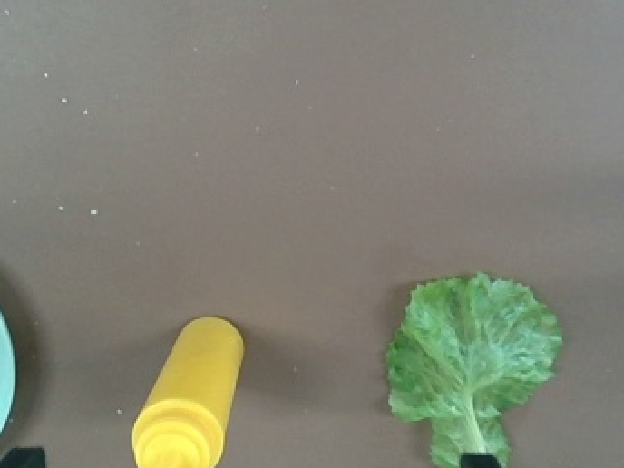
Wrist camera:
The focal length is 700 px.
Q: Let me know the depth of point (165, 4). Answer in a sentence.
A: The distance between the camera and point (165, 4) comes out to 18in.
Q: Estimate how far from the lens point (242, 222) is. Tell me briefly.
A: The camera sees point (242, 222) at a depth of 19in.
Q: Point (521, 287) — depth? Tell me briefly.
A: In camera coordinates, point (521, 287) has a depth of 19in.
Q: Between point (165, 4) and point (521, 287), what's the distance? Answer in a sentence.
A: The actual distance between point (165, 4) and point (521, 287) is close to 12in.
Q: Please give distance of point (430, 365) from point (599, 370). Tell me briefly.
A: The real-world distance between point (430, 365) and point (599, 370) is approximately 5in.
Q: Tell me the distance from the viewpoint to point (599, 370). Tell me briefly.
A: Point (599, 370) appears at a camera distance of 20in.
